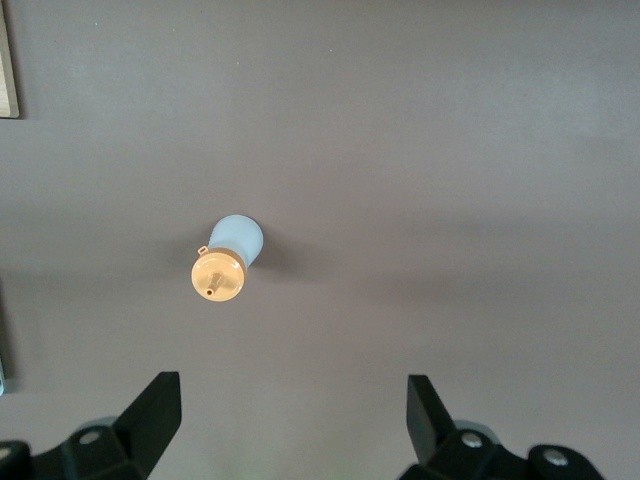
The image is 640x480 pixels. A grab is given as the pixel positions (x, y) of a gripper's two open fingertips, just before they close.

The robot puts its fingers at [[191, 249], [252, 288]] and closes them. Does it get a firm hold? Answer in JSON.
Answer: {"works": true}

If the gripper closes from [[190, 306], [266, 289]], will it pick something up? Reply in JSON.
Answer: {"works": false, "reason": "slips"}

